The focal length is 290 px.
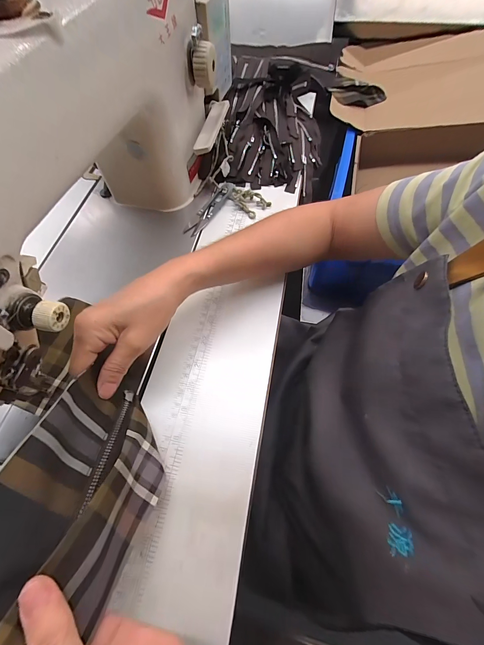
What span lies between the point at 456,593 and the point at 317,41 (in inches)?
36.92

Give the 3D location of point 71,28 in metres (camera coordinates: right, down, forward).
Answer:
(-0.111, -0.192, 0.177)

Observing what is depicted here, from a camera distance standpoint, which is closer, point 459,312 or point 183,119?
point 459,312

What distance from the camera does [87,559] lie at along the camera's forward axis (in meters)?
0.177

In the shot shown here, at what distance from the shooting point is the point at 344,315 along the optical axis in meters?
0.344

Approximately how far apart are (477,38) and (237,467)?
1.038 meters

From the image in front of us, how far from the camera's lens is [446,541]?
163 millimetres

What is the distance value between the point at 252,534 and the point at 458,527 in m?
0.285

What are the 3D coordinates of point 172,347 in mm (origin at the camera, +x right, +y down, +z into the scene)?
(-75, 26, 306)

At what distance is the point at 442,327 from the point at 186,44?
38.2 centimetres

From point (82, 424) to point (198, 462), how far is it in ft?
0.346

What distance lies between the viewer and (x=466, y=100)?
2.217 feet

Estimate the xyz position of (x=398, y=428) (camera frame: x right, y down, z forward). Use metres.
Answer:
(0.107, 0.072, 0.201)

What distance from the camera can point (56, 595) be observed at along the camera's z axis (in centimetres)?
15.6

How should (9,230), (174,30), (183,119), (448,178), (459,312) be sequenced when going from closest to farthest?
(9,230), (459,312), (448,178), (174,30), (183,119)

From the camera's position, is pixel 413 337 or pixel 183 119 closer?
pixel 413 337

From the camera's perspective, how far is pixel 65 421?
19.6 centimetres

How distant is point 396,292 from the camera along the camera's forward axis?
246 millimetres

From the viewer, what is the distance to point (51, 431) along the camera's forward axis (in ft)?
0.604

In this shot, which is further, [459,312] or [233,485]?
[233,485]

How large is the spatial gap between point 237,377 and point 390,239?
7.88 inches

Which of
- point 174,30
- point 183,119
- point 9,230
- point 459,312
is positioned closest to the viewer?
point 9,230

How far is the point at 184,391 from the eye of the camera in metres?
0.289
